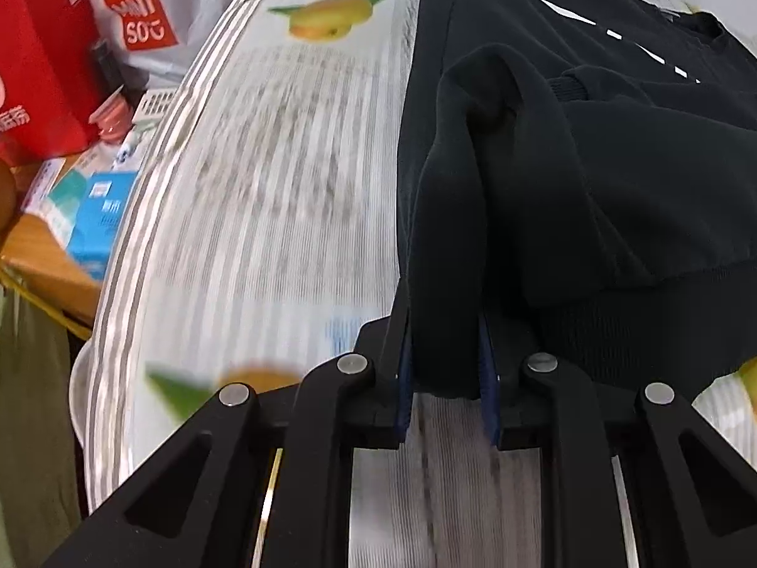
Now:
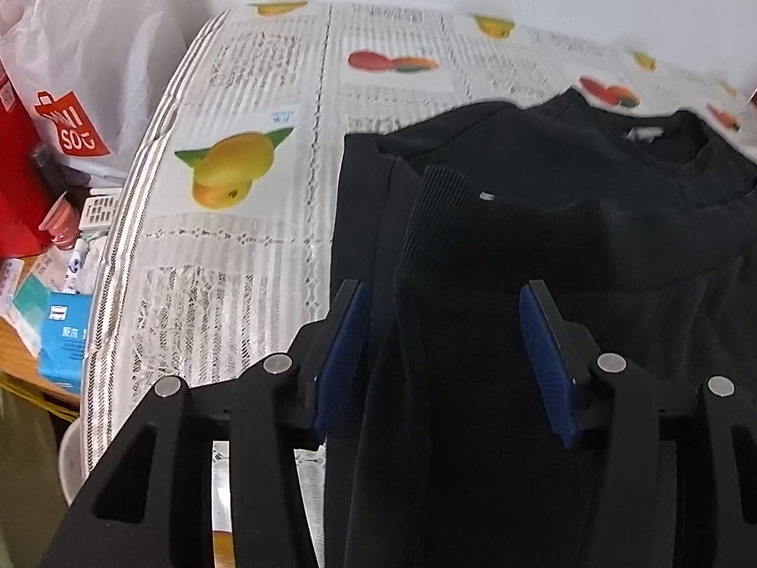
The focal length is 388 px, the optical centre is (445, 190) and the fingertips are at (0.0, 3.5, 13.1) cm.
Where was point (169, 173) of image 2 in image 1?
[261, 23]
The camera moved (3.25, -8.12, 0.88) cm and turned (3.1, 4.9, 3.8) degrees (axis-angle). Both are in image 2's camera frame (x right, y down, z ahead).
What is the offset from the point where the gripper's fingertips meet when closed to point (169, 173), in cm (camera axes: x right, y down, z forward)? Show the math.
Same point in image 1: (261, 23)
Lens distortion: too large to triangulate
Depth ~ 20.9 cm
Right of the camera ~ -18.3 cm
Down from the camera ~ -1.1 cm
From the fingertips = (right, down, depth) - fingertips = (-18.3, -1.1, 20.9) - (0.0, 3.5, 13.1) = (-18.3, -4.6, 7.8) cm
Between the fingers? no
